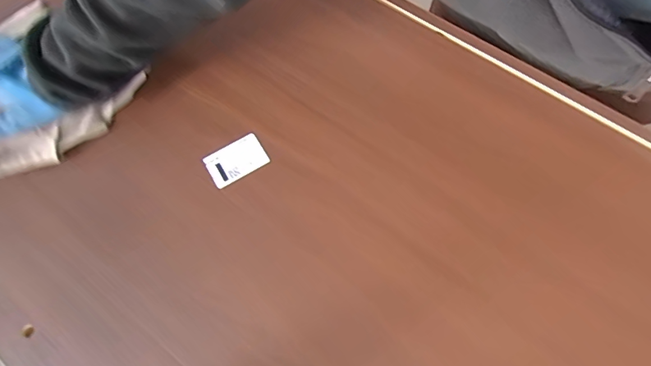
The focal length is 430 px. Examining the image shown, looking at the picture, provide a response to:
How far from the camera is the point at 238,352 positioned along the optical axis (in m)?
0.387

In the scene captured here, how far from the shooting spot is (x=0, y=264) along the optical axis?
0.424 metres

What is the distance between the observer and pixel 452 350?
0.407 m

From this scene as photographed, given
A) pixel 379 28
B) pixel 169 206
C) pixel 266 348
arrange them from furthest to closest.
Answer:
pixel 379 28
pixel 169 206
pixel 266 348

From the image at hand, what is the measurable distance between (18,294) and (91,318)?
82 millimetres

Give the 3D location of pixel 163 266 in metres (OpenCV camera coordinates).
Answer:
(-0.154, 0.079, 0.409)

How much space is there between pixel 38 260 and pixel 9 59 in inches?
9.24

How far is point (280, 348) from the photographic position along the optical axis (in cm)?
39.3

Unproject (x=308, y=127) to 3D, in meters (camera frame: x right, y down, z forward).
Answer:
(-0.018, -0.061, 0.475)

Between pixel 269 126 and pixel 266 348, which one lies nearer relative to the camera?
pixel 266 348

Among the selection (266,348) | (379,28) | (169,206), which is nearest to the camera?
(266,348)

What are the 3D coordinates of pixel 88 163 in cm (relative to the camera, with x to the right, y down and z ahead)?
(-25.1, -2.1, 45.6)

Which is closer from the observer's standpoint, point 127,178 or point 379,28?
point 127,178

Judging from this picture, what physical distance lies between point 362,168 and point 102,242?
10.49 inches

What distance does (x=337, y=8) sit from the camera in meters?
0.528

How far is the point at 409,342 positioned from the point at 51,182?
0.397m

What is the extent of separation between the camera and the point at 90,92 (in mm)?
442

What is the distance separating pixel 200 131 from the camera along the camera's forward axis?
0.469 metres

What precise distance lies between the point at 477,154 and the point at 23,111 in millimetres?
489

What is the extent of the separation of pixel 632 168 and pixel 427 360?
0.293m

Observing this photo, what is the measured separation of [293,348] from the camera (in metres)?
0.394

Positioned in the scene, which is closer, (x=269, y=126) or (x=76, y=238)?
(x=76, y=238)

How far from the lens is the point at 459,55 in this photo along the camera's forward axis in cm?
50.5
